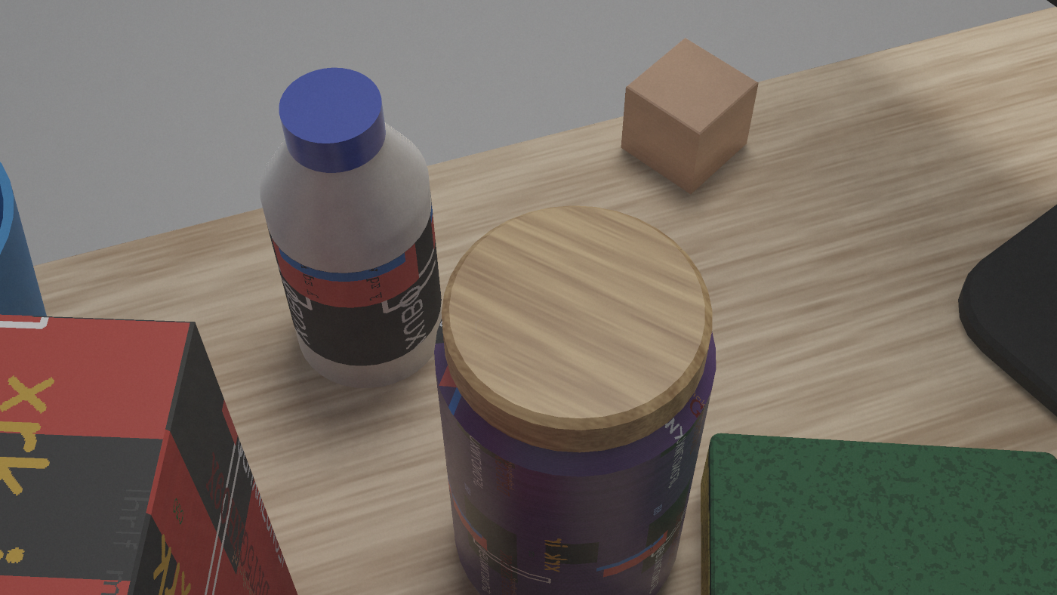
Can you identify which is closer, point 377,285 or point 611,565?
point 611,565

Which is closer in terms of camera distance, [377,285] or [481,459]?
[481,459]

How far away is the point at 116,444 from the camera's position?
0.268m

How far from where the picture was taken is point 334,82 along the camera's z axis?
0.394m

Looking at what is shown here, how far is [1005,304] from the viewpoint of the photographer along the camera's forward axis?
0.476 metres

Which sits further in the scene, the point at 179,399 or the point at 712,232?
the point at 712,232

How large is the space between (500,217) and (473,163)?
0.096 ft

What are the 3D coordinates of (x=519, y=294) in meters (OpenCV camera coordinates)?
(-0.002, -0.001, 0.332)

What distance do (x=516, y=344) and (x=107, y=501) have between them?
105mm

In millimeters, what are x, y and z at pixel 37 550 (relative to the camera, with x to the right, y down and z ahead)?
(-94, 48, 255)

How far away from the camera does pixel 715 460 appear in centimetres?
41.6

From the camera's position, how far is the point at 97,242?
4.550ft

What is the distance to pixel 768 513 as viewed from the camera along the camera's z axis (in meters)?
0.406

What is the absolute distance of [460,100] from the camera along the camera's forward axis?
1.500 m

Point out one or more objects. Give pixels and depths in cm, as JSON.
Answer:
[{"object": "bottle", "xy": [352, 232], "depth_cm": 40.1}, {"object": "cube", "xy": [688, 115], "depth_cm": 49.4}]

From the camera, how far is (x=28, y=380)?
10.88 inches

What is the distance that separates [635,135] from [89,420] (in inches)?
11.58
